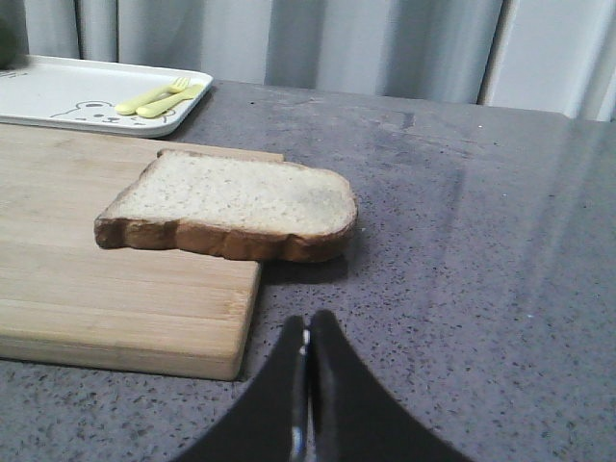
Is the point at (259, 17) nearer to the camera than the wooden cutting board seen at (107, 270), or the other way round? The wooden cutting board seen at (107, 270)
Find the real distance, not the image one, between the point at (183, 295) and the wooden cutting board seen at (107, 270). About 43 millimetres
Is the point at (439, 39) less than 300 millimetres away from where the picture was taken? No
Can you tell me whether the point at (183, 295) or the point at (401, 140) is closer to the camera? The point at (183, 295)
